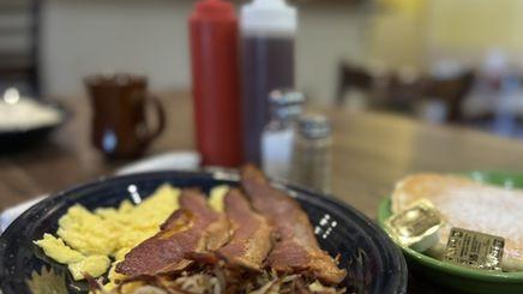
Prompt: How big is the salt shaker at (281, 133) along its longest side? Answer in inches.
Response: 3.3

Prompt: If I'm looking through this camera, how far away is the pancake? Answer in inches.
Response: 25.4

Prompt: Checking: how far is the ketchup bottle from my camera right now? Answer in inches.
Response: 32.3

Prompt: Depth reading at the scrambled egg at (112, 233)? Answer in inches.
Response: 25.1

